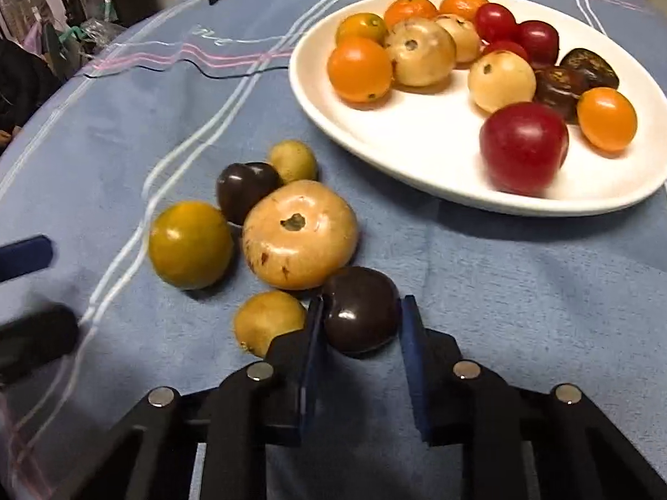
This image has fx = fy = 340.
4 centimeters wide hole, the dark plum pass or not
Yep
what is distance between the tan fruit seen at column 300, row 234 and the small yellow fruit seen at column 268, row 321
3.4 centimeters
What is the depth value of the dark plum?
11.0 centimeters
